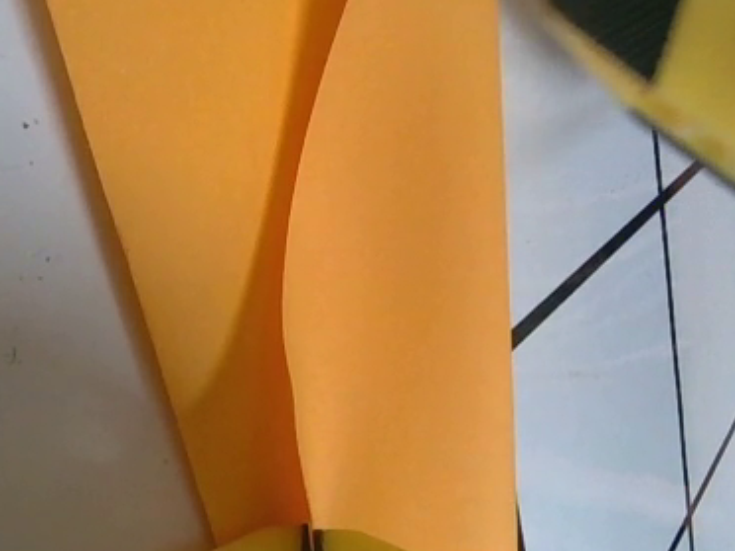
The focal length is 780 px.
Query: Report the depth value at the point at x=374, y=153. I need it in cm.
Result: It's about 10.8 cm away.
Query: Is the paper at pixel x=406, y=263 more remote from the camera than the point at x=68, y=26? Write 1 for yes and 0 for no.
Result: 1
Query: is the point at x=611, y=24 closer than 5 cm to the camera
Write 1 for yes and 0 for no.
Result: 0
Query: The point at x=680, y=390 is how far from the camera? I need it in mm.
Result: Maybe 235 mm.
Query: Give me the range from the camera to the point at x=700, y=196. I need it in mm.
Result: I'd say 246 mm.
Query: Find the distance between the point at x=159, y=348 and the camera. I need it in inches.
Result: Maybe 3.3 in.
